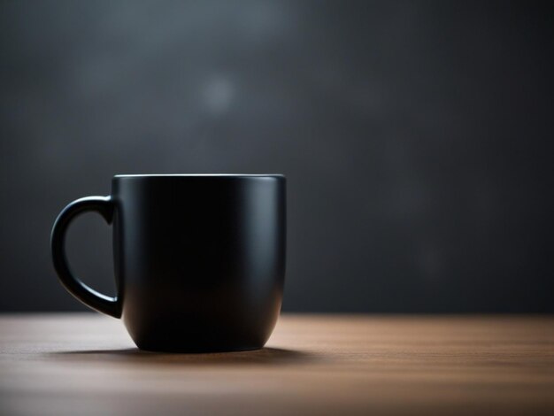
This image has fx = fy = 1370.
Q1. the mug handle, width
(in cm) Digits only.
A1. 3.6

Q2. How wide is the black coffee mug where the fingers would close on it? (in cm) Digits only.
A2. 8.9

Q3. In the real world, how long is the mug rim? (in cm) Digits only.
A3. 8.6

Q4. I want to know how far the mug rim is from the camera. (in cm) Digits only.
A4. 69.5

